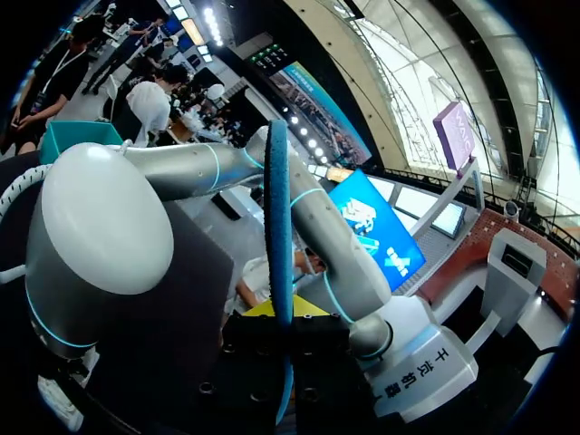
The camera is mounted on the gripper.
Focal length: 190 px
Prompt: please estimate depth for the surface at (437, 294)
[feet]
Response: 5.3 ft

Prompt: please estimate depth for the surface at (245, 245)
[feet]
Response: 11.1 ft

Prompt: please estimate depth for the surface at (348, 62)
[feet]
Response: 12.3 ft

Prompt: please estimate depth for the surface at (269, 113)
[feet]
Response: 18.1 ft

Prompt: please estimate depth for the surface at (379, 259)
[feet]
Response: 4.8 ft

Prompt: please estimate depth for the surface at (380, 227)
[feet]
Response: 4.8 ft

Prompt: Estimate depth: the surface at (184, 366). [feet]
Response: 1.2 ft

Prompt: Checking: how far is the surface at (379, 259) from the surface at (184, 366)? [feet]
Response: 5.0 ft

